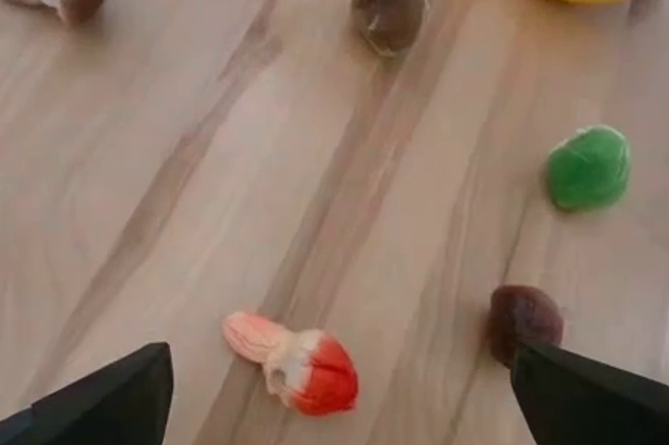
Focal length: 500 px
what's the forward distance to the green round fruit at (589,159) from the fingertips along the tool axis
8.5 cm.
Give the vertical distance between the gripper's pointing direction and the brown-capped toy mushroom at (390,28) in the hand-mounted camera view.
Up 8.0 cm.
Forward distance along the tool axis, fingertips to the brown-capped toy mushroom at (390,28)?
10.2 cm.
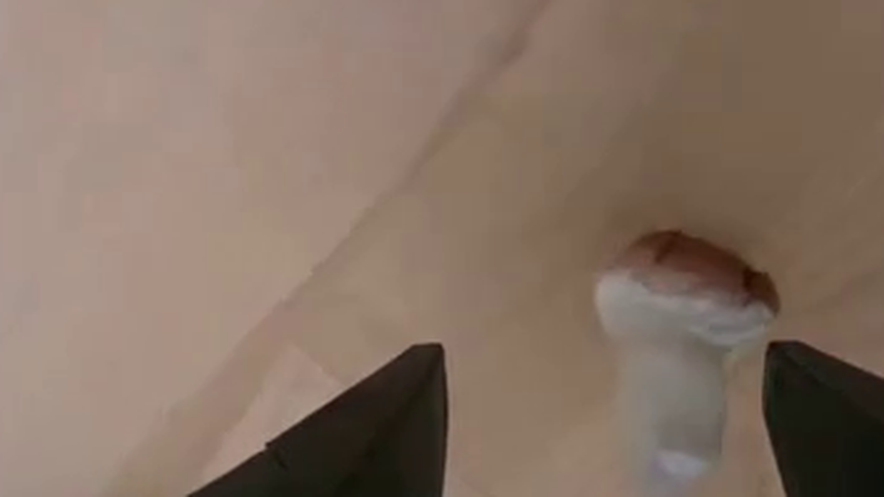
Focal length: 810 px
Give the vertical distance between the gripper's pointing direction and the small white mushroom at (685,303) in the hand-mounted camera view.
Up 1.2 cm.
